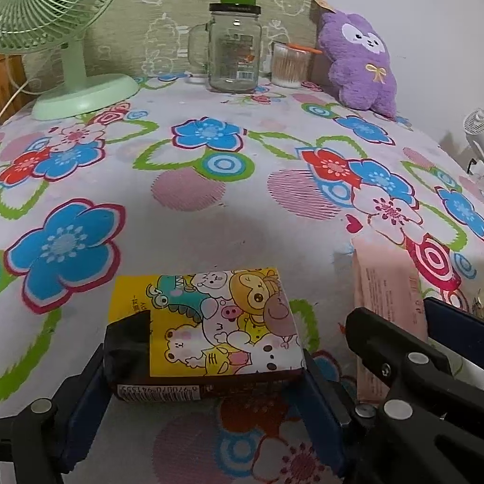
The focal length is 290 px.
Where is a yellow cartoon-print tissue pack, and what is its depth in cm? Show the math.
Position in the image: (205, 327)
Edges: (104, 340), (295, 330)
Size in pixels = sqrt((295 - 104)**2 + (340 - 330)**2) = 191 px
Real size ~ 7.2 cm
Depth = focal length * real size / size in pixels = 290 * 7.2 / 191 = 10.9 cm
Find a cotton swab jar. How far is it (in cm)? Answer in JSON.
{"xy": [288, 64], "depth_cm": 37.3}
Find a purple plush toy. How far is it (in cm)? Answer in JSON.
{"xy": [360, 64], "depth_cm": 32.1}
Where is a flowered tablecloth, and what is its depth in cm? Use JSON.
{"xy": [199, 198], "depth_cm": 19.7}
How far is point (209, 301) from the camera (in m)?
0.112
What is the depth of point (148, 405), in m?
0.112
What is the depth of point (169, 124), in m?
0.281
